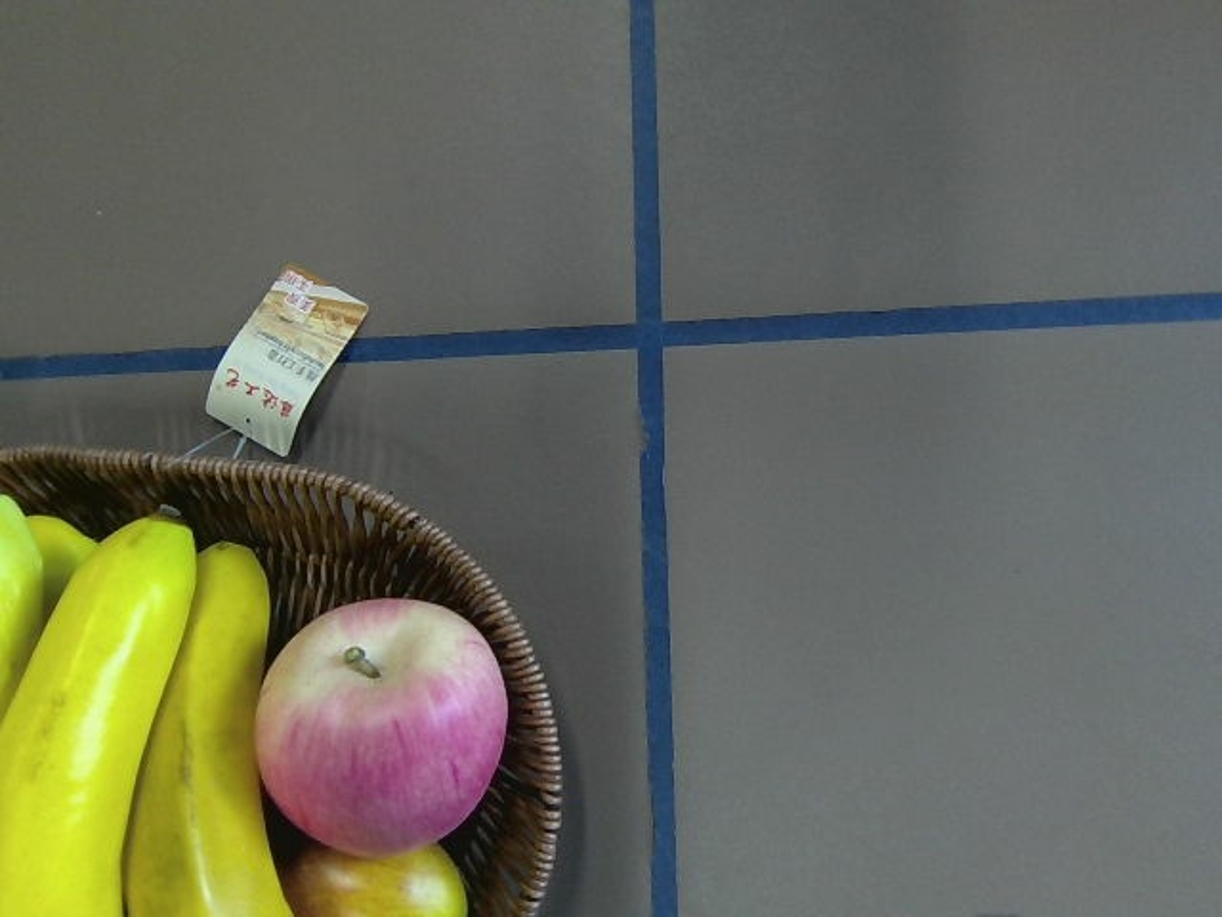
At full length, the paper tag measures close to 7 centimetres.
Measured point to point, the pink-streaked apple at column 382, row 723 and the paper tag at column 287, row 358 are 16 centimetres apart.
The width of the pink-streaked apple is 8 centimetres.
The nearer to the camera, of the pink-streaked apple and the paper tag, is the pink-streaked apple.
